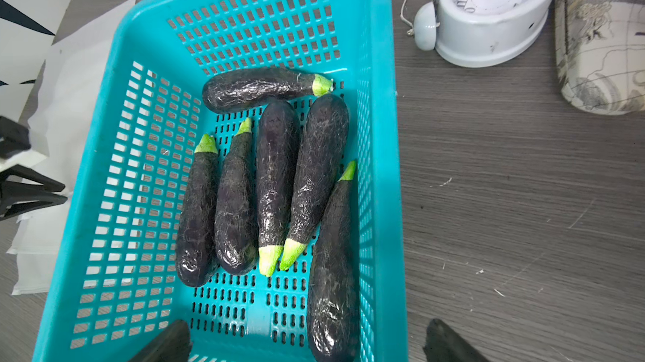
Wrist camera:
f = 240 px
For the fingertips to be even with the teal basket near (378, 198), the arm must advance 5.1 centimetres.
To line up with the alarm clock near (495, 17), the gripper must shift right.
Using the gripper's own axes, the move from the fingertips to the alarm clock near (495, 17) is 13.7 centimetres to the right, 11.6 centimetres up and 16.0 centimetres forward.
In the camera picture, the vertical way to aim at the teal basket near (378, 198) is up.
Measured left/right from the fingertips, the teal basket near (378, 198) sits 3.3 centimetres to the right.
